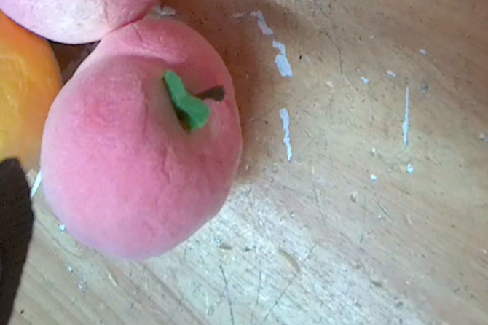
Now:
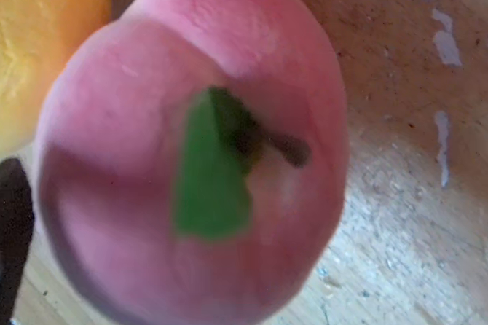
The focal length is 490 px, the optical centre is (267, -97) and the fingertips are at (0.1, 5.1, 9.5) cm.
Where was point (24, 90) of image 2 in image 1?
out of view
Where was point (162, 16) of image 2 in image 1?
[121, 51]
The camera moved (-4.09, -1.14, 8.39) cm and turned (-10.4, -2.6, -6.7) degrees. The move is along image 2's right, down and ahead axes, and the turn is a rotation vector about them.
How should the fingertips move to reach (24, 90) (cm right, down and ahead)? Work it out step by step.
In image 1: out of view, so can't triangulate
Depth by eye ≈ 12.1 cm
Right of the camera ≈ -6.0 cm
Down from the camera ≈ 4.3 cm
Offset = (right, down, depth) − fingertips = (-6.0, 4.3, 12.1) − (0.1, 5.1, 9.5) = (-6.1, -0.8, 2.6) cm
Is that point where the fingertips would close? no
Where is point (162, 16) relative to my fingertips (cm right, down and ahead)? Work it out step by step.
In image 1: (121, 51)
Lens distortion: small, but non-square pixels can throw off triangulation
Depth by eye ≈ 10.2 cm
Right of the camera ≈ -2.2 cm
Down from the camera ≈ 2.2 cm
Offset = (right, down, depth) − fingertips = (-2.2, 2.2, 10.2) − (0.1, 5.1, 9.5) = (-2.3, -2.9, 0.7) cm
Is that point where the fingertips would close? no
